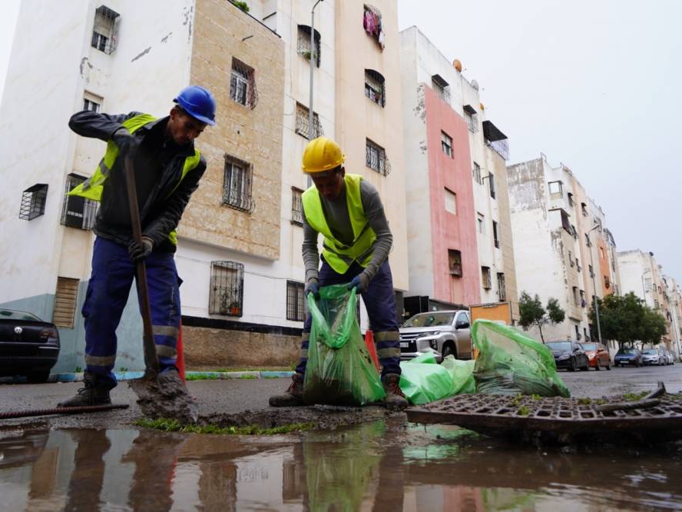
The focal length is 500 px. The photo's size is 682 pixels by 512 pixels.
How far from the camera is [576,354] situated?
18892 mm

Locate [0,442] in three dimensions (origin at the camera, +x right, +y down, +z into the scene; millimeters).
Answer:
(-1399, 765, 2053)

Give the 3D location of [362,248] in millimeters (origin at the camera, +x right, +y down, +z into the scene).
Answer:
(172, -57, 3914)

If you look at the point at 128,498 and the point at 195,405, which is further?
the point at 195,405

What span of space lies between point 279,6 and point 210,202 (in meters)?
7.46

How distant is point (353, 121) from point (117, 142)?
15466 millimetres

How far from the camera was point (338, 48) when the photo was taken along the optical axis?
17.9 m

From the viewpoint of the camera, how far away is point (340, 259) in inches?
154

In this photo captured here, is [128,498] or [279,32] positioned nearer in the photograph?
[128,498]

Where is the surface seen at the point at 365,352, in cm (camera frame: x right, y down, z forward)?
(17, 65, 335)

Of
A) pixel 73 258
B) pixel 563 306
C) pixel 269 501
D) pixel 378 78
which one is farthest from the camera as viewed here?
pixel 563 306

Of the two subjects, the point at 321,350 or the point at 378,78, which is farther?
the point at 378,78

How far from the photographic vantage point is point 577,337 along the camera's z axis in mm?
36222

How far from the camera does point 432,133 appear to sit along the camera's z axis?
2270 centimetres

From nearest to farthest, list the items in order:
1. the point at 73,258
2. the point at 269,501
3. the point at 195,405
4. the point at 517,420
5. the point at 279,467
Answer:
the point at 269,501, the point at 279,467, the point at 517,420, the point at 195,405, the point at 73,258

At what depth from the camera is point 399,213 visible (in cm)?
1936

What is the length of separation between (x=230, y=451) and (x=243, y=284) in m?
11.5

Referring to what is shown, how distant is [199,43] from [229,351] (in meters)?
7.87

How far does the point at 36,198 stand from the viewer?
39.8ft

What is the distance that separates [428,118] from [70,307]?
16.9 metres

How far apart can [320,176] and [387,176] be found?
631 inches

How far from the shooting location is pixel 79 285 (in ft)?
37.0

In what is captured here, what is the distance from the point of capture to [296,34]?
16.3 metres
